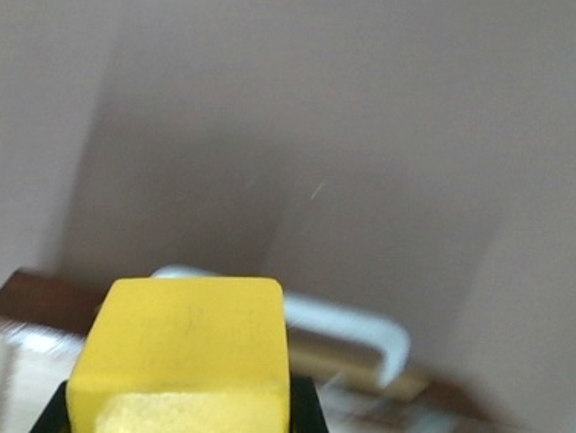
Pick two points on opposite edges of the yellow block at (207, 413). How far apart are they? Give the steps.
Actual size ≈ 4.9 cm
Edges: (71, 413), (288, 413)
Size in pixels = 288 - 71 = 217 px
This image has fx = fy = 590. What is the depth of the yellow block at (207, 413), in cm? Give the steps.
Depth = focal length × actual size / size in pixels = 590 × 4.9 / 217 = 13.3 cm
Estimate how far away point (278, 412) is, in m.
0.130
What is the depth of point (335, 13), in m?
0.451
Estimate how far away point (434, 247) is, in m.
0.504
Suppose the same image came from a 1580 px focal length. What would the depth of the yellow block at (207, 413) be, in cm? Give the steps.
Depth = focal length × actual size / size in pixels = 1580 × 4.9 / 217 = 35.7 cm
